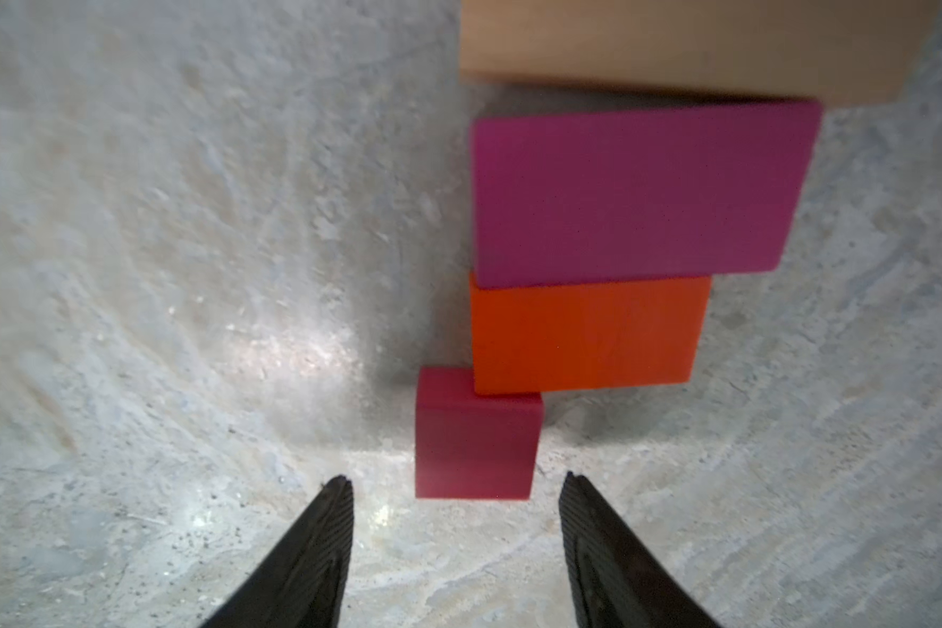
### If the gripper is at the image centre, which way, left or right, must it move in the image to get away from the wooden block at (835, 51)?
Left.

### Going left to right through the image, is the wooden block at (835, 51) the first of the wooden block at (835, 51) and the orange block at (590, 335) you would count?
No.

